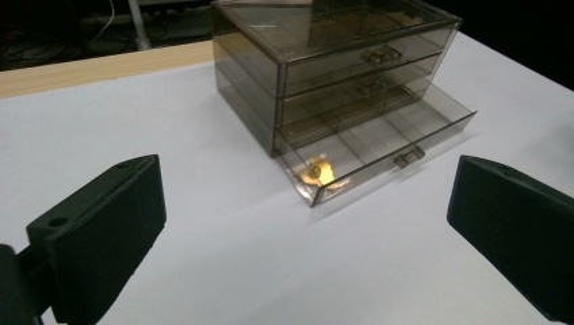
Prompt: How far do you reckon the surface at column 213, row 146 is from the small metal handle @ column 409, row 157 in centimeters? Round it.
Response: Roughly 20 cm.

Prompt: When you look at this photo, can you tell me which of the two, the small metal handle @ column 409, row 157 or the surface at column 330, row 263, is positioned farther away from the camera that took it?
Response: The small metal handle @ column 409, row 157, by depth.

Prompt: please estimate depth for the surface at column 486, row 115
(Unit: centimeters) Round it.
Response: I'd estimate 38 cm.

Prompt: Need depth of the surface at column 153, row 138 from the camera. (Unit: centimeters) Round it.
Response: 30 cm or so.

Prompt: Work out how far the surface at column 213, row 146 is from the camera's viewpoint. (Unit: centimeters) Round it.
Response: 30 cm, roughly.

